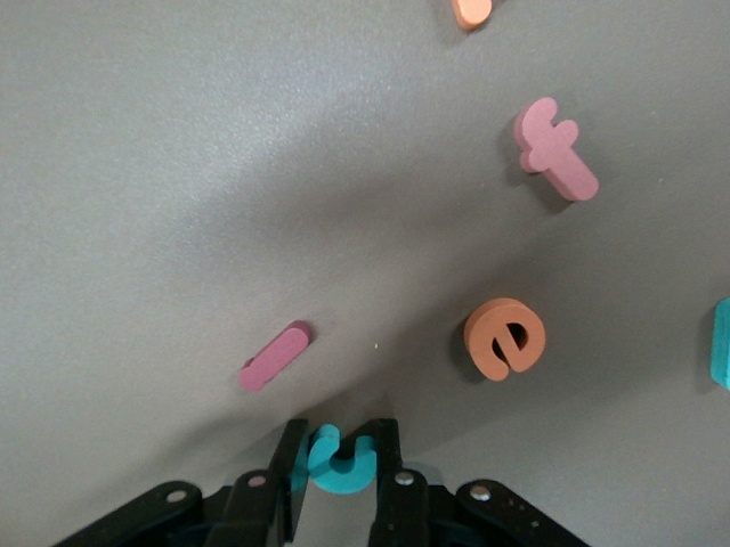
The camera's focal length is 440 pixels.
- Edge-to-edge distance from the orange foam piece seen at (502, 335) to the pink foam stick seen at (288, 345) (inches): 1.9 inches
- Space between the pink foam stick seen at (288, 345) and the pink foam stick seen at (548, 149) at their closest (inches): 3.2 inches
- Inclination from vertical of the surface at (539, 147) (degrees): 88 deg
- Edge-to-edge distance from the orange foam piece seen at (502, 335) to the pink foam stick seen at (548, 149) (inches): 1.4 inches
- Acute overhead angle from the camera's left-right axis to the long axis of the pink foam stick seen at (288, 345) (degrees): 43 deg
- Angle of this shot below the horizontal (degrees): 77 deg
